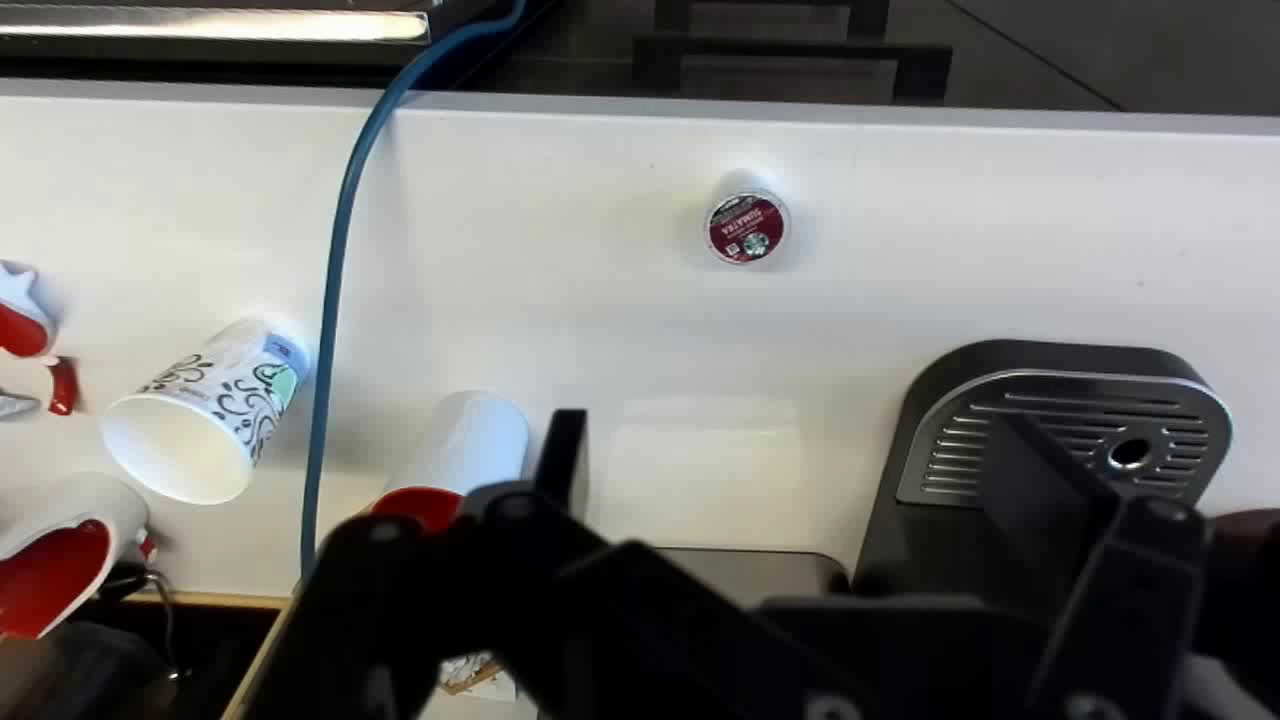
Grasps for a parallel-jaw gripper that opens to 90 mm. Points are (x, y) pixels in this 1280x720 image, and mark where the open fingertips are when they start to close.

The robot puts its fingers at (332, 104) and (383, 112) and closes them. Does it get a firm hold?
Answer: No

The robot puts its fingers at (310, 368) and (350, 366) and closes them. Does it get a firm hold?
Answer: Yes

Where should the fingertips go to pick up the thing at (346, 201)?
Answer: [[317, 310], [362, 321]]

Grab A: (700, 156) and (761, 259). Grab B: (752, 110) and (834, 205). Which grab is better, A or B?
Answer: A

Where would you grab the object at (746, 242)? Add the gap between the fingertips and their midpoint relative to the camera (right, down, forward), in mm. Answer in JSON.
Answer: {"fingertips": [[686, 209], [805, 197]], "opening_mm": 69, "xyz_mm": [59, -94, 429]}

